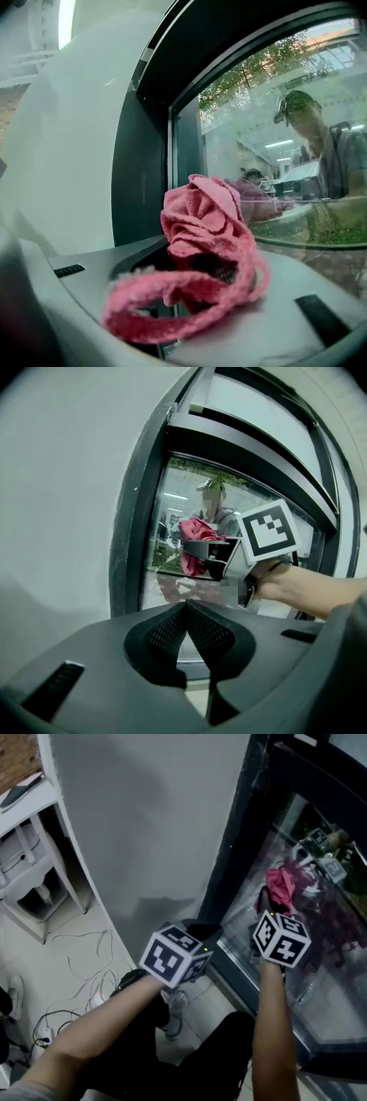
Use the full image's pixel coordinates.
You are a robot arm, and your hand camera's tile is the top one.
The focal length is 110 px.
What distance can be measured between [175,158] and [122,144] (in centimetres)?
9.9

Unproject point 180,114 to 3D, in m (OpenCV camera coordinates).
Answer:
(-0.008, -0.159, 0.223)

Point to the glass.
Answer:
[295,129]

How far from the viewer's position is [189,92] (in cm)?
17.0

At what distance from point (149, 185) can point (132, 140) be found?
0.085m

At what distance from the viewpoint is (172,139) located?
0.211 m

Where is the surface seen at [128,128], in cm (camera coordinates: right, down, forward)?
(-9.7, -9.7, 16.7)

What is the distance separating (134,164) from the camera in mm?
170

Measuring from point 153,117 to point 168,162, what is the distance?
0.099m

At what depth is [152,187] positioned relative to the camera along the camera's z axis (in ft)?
0.608

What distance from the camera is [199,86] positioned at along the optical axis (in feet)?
0.510

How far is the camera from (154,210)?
0.606 ft

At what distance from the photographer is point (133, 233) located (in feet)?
0.538

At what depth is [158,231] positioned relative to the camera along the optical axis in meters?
0.185

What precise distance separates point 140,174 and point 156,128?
9.8cm

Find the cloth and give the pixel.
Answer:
[205, 233]
